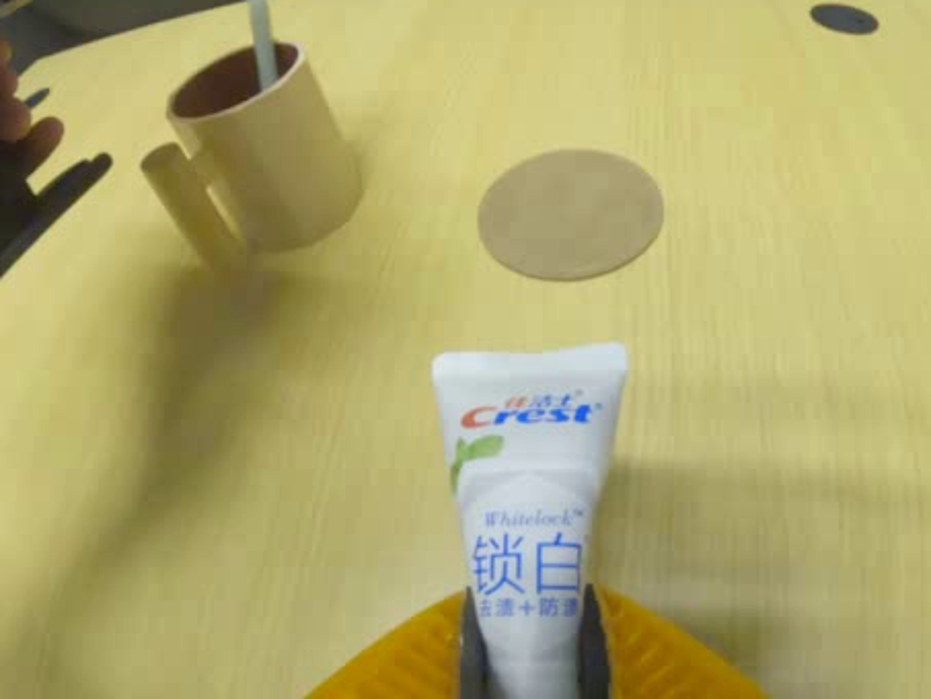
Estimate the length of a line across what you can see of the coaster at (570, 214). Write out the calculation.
Real span ≈ 9.9 cm
Edges: (477, 214), (664, 214)
Apparent span = 664 - 477 = 187 px
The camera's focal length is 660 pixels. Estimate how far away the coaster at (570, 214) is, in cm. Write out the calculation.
Depth = focal length * real span / apparent span = 660 * 9.9 / 187 = 34.9 cm
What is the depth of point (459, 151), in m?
0.392
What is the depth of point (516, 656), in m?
0.114
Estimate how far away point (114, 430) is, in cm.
29.4
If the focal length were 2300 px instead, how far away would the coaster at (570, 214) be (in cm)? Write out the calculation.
Depth = focal length * real span / apparent span = 2300 * 9.9 / 187 = 121.8 cm
